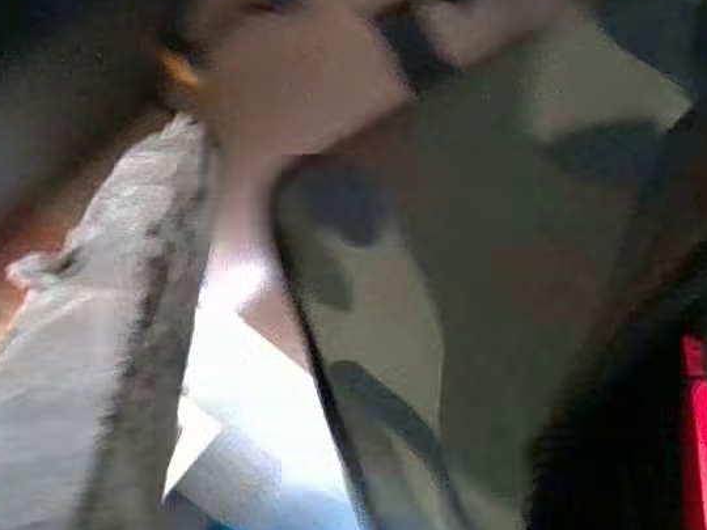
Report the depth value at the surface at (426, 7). About 43.6 cm.
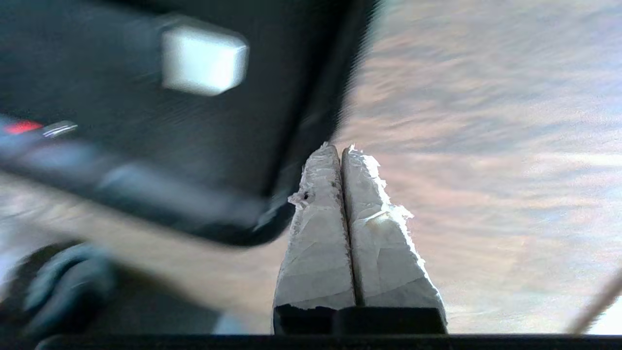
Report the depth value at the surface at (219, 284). About 55.9 cm.
